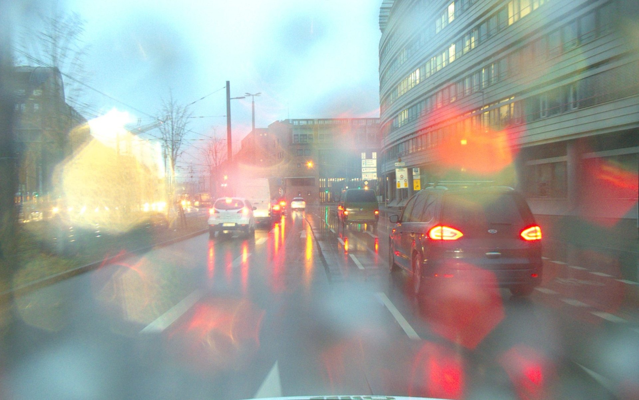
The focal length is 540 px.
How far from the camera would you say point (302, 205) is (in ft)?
216

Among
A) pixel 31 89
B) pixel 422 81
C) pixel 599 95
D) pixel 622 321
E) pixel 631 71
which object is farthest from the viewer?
pixel 422 81

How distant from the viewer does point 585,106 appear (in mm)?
28858

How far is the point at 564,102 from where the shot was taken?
34958mm

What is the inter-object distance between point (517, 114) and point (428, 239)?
31.2 metres

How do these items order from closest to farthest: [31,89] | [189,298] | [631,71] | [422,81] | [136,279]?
[189,298] → [136,279] → [31,89] → [631,71] → [422,81]

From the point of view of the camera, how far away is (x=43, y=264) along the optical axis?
1216cm

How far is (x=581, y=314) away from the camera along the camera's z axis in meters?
7.23

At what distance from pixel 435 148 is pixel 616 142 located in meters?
12.0

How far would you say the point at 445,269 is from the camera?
24.4ft

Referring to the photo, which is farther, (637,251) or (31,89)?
(637,251)

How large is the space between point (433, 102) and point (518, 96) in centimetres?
555

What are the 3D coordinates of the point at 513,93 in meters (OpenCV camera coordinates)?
(12.39, -6.43, 35.32)

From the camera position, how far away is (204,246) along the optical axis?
21.8 metres

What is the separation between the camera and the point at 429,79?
121ft

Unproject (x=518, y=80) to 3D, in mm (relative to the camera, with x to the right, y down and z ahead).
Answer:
(12768, -7280, 35458)

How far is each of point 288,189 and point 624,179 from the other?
103 feet

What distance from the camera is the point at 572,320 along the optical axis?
22.8 ft

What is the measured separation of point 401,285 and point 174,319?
3.04 meters

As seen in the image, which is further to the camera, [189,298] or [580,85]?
[580,85]

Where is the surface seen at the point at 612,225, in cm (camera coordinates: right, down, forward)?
(1266, 119, 2365)

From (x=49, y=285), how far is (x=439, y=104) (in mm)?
31382

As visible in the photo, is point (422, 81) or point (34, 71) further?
point (422, 81)
